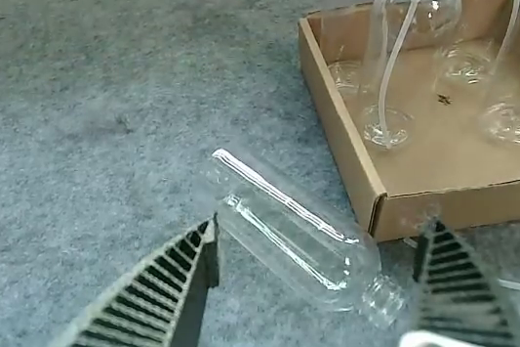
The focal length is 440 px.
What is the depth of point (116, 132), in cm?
29.5
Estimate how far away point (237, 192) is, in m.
0.254
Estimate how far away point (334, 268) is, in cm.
21.9
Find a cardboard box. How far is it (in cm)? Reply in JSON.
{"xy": [470, 168], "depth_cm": 24.9}
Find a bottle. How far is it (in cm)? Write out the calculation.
Position in the image: (318, 251)
Edges: (208, 179), (400, 307)
Span in pixels = √((400 - 208)² + (307 - 179)²) = 231 px
Actual span ≈ 12.2 cm
Depth = focal length · actual span / span in pixels = 440 · 12.2 / 231 = 23.2 cm
